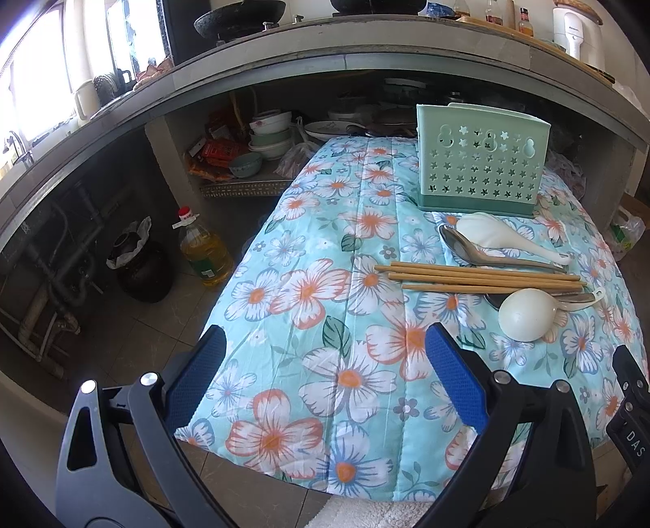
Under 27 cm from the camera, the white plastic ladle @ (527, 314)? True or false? true
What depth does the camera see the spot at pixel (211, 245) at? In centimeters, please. 80.8 cm
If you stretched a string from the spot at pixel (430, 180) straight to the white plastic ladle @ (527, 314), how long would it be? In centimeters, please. 20.3 cm
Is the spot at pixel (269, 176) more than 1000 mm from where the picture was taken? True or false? false
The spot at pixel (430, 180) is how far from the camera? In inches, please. 11.5 in
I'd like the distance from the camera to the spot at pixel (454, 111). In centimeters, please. 22.3 cm
